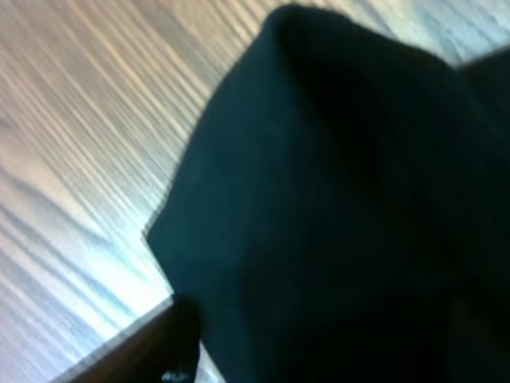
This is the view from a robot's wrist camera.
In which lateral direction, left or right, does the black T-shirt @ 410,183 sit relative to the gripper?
Easy: right.

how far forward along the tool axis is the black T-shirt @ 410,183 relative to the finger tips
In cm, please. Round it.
Roughly 7 cm ahead of the tips.

